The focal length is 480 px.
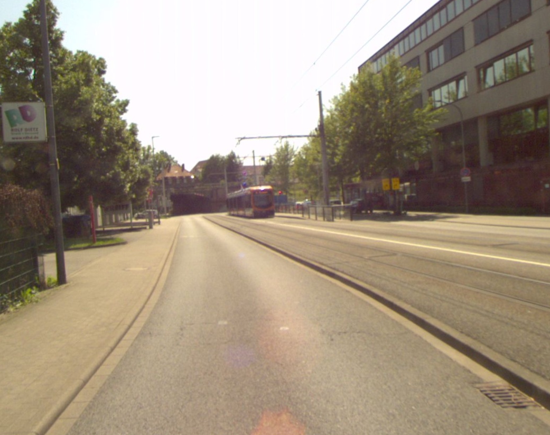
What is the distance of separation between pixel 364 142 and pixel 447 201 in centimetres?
847

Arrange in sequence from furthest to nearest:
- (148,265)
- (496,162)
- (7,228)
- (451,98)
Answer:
(451,98), (496,162), (148,265), (7,228)

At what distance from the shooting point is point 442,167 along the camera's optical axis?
45.4m

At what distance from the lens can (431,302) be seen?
7.28 metres

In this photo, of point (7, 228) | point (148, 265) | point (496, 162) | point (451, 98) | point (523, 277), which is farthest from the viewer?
point (451, 98)

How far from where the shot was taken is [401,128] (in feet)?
120

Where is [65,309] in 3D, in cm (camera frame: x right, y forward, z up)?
(-352, 780, -153)

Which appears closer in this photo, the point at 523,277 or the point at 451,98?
the point at 523,277

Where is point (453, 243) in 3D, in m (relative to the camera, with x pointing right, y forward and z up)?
(5.13, 14.50, -0.76)

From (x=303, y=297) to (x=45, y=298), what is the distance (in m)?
4.82

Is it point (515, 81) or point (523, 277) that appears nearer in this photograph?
point (523, 277)

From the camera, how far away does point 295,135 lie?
38286 mm

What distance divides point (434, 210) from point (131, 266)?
33.1 m

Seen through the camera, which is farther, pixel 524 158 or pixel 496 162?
pixel 496 162

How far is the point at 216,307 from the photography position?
7883 mm

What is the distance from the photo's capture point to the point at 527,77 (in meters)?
32.1

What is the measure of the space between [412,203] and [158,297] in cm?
4066

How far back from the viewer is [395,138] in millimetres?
37810

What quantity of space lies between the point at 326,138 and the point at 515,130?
15.6 m

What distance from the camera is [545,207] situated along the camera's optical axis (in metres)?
30.0

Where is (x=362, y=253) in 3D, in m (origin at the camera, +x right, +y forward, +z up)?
(2.35, 13.54, -1.00)

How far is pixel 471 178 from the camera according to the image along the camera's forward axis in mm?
35008

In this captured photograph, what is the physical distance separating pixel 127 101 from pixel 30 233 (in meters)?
30.1
